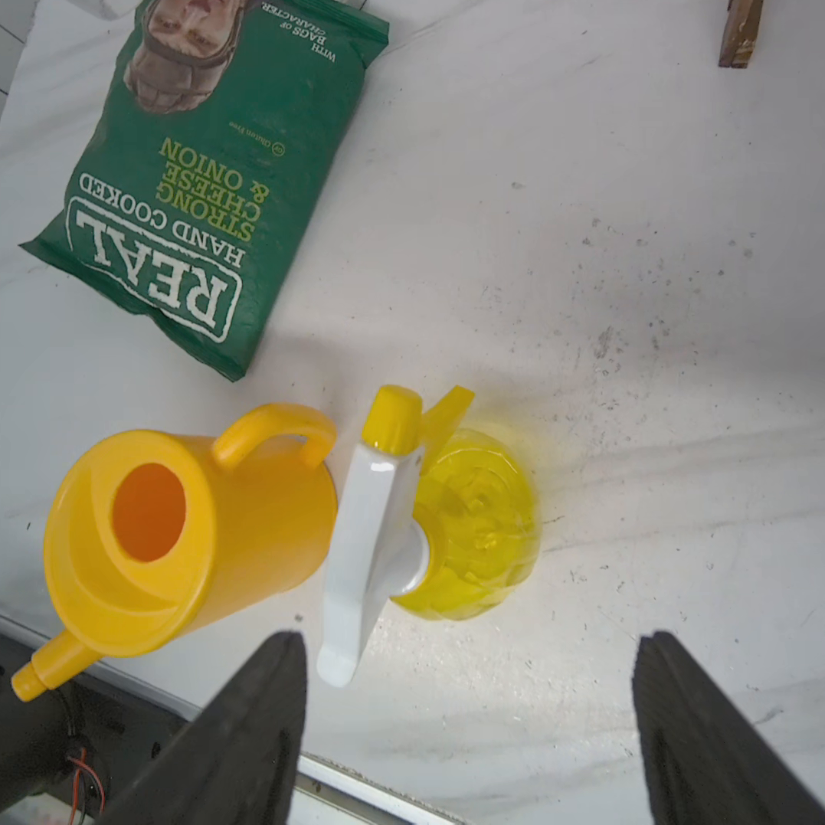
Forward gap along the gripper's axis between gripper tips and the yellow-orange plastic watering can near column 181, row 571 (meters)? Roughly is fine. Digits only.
0.10

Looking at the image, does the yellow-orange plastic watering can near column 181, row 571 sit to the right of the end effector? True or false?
false

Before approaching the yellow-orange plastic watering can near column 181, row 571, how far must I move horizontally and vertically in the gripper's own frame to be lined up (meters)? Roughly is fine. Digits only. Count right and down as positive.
[-0.13, 0.09]

